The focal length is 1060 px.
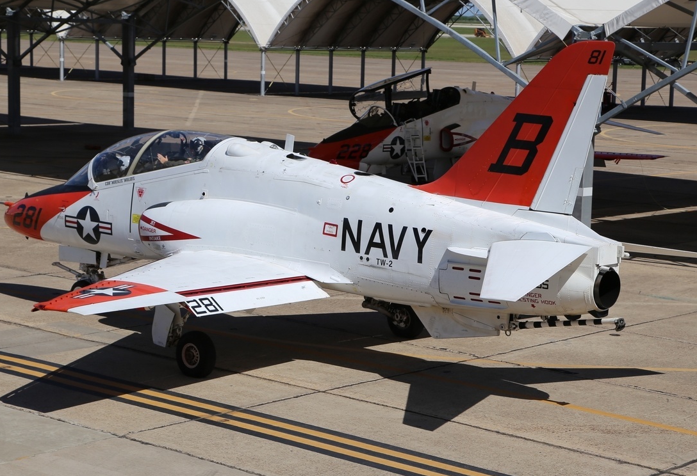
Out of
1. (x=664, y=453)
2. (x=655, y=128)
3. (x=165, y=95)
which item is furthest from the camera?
(x=165, y=95)

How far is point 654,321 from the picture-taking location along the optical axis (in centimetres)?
1787

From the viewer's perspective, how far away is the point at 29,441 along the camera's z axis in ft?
37.7

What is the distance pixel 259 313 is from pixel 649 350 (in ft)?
20.8

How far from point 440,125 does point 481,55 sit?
142 inches

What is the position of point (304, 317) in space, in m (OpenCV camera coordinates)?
(-0.74, 1.34, 17.73)

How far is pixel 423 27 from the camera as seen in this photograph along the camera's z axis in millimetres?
74539

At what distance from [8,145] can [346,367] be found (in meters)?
30.2

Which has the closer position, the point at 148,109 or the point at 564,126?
the point at 564,126

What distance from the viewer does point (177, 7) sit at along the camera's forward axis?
74208 millimetres

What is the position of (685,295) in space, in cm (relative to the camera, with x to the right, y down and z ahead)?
(635, 109, 1995)

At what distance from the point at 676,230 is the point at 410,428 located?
54.5ft

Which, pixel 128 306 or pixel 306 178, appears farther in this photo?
pixel 306 178

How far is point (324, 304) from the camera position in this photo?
737 inches

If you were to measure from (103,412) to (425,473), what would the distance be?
412cm

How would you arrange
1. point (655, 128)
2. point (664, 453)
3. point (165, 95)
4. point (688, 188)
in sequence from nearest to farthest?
1. point (664, 453)
2. point (688, 188)
3. point (655, 128)
4. point (165, 95)

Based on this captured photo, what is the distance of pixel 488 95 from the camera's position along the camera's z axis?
91.5ft

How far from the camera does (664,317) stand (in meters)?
18.2

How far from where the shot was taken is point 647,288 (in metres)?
20.6

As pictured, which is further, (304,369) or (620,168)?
(620,168)

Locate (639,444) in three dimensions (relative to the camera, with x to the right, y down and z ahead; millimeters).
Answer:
(3260, 2325, 11868)

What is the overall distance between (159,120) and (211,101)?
1203 cm

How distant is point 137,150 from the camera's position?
1637 cm
